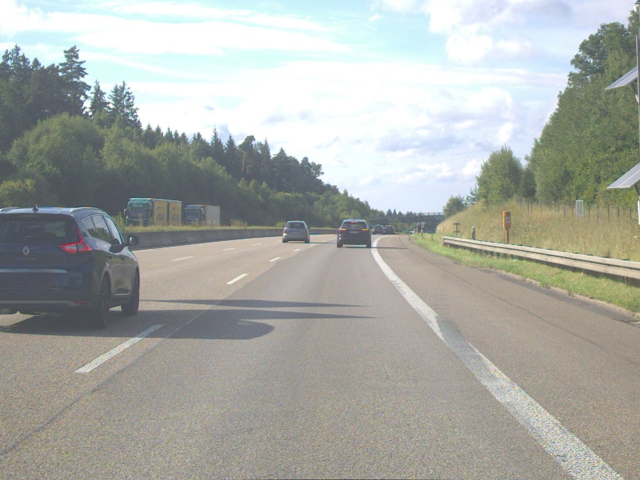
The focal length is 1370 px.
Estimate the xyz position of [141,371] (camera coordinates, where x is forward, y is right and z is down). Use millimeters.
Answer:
(13593, -1766, 1297)

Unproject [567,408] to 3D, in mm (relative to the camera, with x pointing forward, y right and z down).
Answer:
(11241, 2036, 1374)

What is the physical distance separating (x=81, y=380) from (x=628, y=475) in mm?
6177

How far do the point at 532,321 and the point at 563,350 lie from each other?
15.1 feet

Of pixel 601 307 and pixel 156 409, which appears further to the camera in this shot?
pixel 601 307

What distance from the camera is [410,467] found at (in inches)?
335

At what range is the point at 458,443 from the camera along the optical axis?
9.47 metres

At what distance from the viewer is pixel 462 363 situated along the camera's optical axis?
1451cm

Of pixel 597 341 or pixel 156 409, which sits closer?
pixel 156 409

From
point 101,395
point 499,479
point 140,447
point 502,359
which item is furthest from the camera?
point 502,359

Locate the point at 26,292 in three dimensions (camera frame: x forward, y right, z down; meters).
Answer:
(16.28, -3.47, 0.62)

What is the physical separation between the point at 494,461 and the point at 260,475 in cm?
156

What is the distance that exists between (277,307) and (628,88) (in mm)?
14698

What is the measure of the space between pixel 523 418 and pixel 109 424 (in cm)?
316

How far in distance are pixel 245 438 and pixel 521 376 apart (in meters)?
4.82

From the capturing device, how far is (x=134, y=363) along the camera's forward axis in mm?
14402

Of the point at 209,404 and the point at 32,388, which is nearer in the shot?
the point at 209,404

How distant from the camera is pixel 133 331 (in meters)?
18.4

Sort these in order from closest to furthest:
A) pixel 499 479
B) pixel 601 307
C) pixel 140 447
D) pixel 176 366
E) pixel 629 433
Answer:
pixel 499 479
pixel 140 447
pixel 629 433
pixel 176 366
pixel 601 307

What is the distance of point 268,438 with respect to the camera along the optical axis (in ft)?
31.4

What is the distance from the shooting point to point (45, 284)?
1635 centimetres

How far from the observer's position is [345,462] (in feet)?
28.4

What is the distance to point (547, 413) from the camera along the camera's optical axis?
35.6 feet
